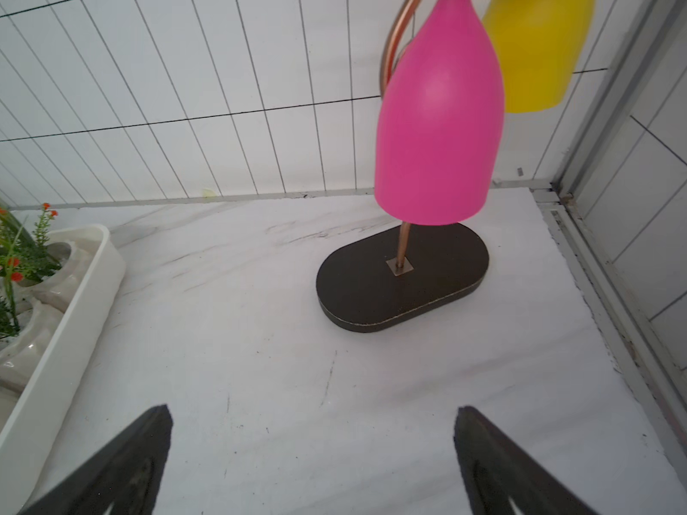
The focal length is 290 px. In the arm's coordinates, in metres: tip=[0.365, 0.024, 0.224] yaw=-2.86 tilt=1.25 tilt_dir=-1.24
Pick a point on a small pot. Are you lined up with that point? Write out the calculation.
Small pot: at (12, 365)
Where the gripper would land if it went straight down: (346, 508)
Error right in the image ≈ -0.345 m
Error up in the image ≈ 0.107 m
Image right, in the arm's axes = (cos(yaw), sin(yaw)) = (cos(-2.86), sin(-2.86)) = (-0.961, -0.278)
Image up, in the arm's axes = (-sin(yaw), cos(yaw)) = (0.278, -0.961)
Move = error right × image right + error up × image up = -0.345 × (-0.961, -0.278) + 0.107 × (0.278, -0.961) = (0.361, -0.007) m
Goal = tip + move = (0.365, 0.024) + (0.361, -0.007) = (0.726, 0.017) m
Length of the move = √(0.361² + (-0.007)²) = 0.361 m
Lined up (within 0.02 m)? 0.361 ≥ 0.02, so no
